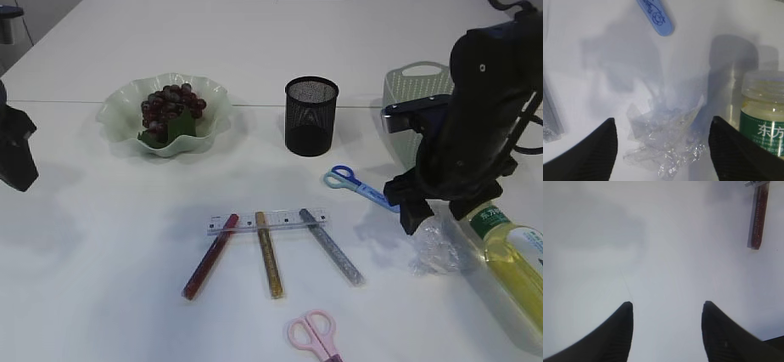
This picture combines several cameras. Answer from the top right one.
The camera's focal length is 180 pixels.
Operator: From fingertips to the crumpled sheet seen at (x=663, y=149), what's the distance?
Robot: About 0.077 metres from the crumpled sheet seen at (x=663, y=149).
